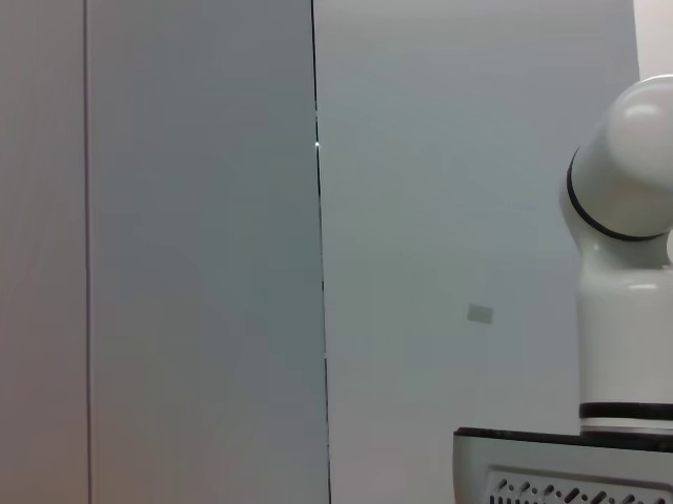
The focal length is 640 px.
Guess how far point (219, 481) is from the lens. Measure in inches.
About 24.1 inches.
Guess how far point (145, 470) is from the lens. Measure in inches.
About 20.4 inches.
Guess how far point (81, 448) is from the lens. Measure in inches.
About 18.0 inches.
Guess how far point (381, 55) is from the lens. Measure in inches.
About 33.8 inches.
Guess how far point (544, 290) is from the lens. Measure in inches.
About 31.3 inches.
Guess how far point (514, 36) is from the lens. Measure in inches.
About 32.2 inches.
